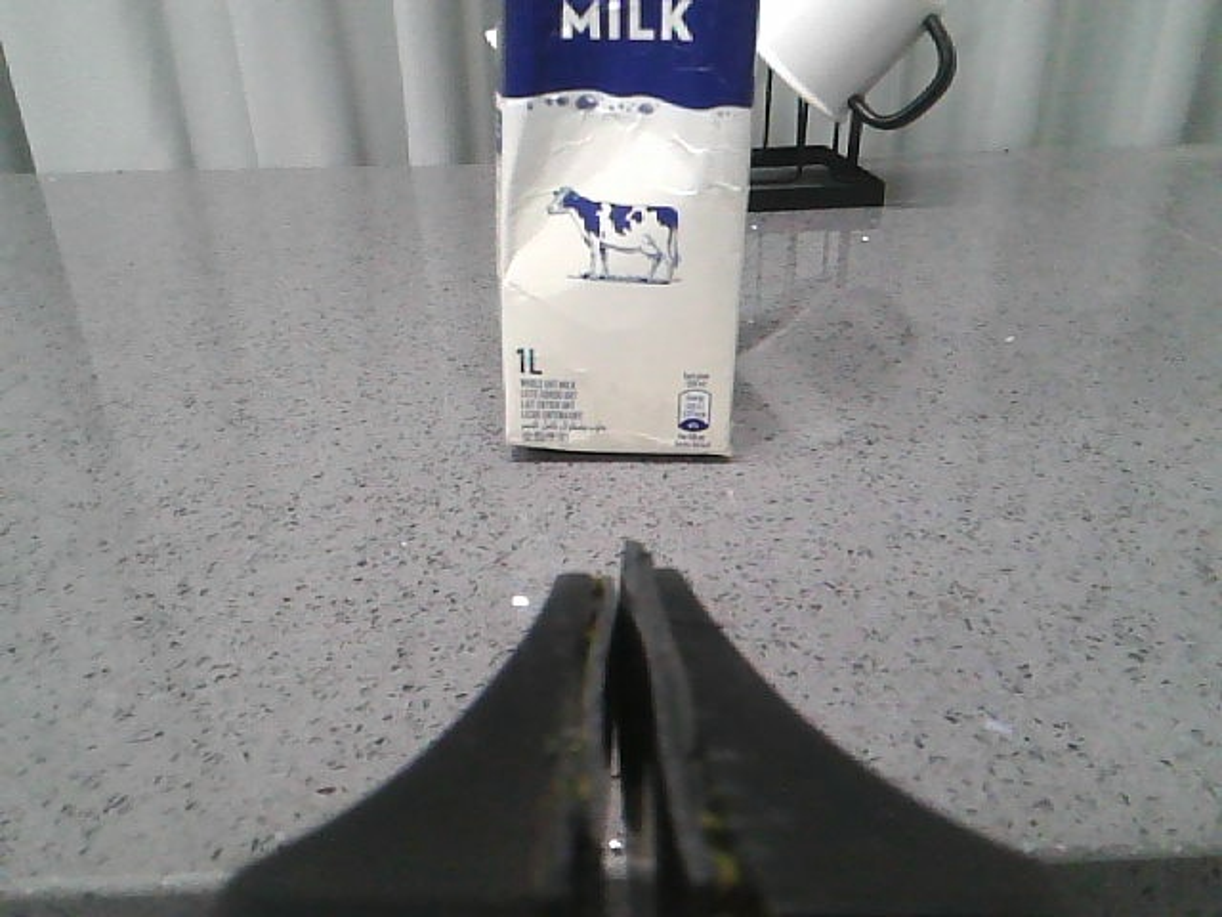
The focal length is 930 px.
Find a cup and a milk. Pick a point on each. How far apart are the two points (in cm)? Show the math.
Cup: pixel (829, 48), depth: about 52.2 cm
Milk: pixel (625, 94), depth: about 25.7 cm
Difference across the image: about 16.4 cm
Depth difference = 52.2 - 25.7 = 26.5 cm
Distance = sqrt(difference across the image^2 + depth difference^2) = sqrt(16.4^2 + 26.5^2) = 31.2 cm
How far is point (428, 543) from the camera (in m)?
0.27
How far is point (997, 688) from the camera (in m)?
0.21
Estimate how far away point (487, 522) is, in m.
0.27
